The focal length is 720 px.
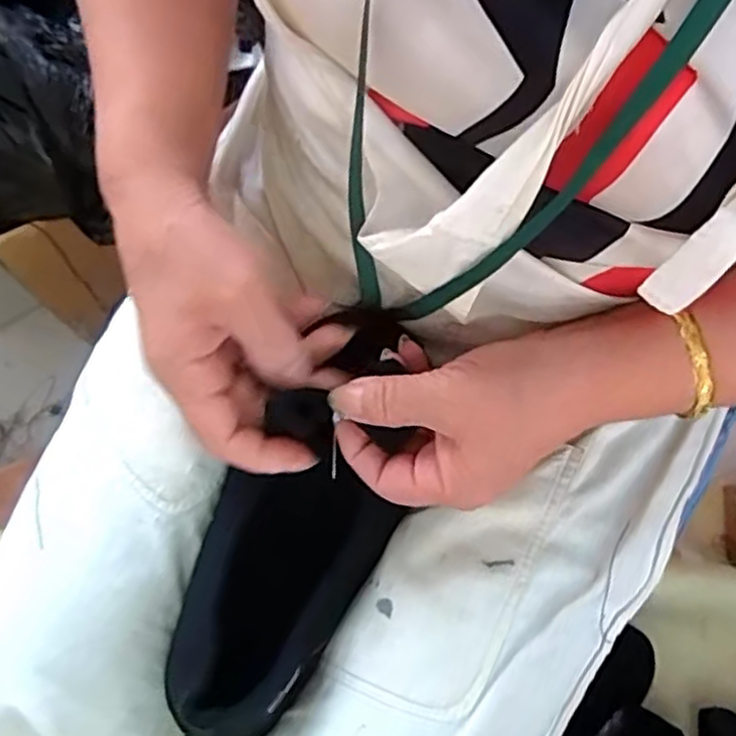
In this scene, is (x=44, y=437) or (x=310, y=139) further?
(x=44, y=437)

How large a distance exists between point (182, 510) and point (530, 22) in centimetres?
27.3

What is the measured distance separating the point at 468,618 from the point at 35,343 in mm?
756

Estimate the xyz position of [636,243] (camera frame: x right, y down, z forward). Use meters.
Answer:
(0.103, -0.047, 0.267)

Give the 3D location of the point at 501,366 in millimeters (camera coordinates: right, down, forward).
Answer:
(59, 0, 306)

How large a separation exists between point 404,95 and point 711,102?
108 mm

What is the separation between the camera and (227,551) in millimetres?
349

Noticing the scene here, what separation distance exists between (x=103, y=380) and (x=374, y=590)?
19.0 centimetres

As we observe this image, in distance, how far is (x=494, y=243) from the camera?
255 mm

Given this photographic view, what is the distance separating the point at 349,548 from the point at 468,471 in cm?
8.3

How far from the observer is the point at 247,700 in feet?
1.06

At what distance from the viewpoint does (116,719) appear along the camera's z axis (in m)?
0.35

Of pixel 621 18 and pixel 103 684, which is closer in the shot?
pixel 621 18

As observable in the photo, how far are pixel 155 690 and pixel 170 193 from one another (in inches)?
9.59

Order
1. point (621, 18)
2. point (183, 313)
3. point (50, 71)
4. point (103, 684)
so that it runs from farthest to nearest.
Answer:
1. point (50, 71)
2. point (103, 684)
3. point (183, 313)
4. point (621, 18)

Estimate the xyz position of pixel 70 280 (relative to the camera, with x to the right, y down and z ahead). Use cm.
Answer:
(-27.2, -8.0, 68.6)

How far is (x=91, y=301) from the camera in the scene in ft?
2.31

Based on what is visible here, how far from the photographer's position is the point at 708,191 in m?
0.21

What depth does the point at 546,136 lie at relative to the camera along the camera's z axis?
0.695ft

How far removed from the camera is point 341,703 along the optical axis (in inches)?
13.07

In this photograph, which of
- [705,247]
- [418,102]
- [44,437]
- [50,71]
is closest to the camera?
[705,247]

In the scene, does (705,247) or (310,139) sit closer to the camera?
(705,247)

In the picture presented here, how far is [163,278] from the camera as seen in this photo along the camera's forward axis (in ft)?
1.02
